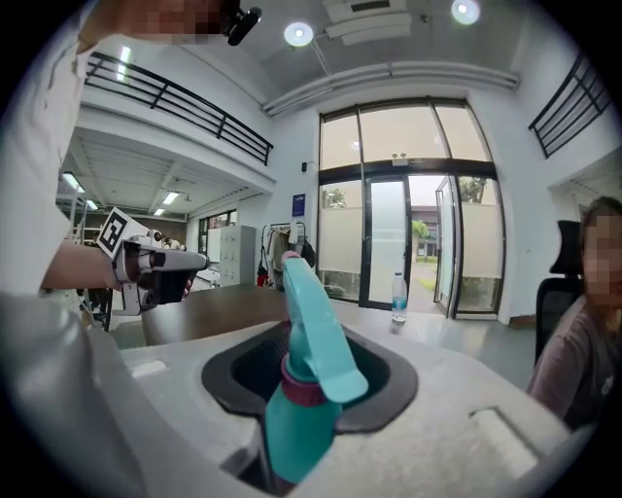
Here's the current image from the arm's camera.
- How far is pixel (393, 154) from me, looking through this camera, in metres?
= 2.10
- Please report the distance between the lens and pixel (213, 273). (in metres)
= 4.10
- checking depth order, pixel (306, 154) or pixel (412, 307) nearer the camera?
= pixel (412, 307)
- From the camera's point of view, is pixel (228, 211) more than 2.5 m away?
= yes
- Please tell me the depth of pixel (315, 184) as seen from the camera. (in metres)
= 2.71
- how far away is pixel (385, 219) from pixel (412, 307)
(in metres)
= 1.70
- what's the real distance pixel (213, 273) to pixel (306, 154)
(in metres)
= 4.27
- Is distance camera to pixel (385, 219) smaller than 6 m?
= yes
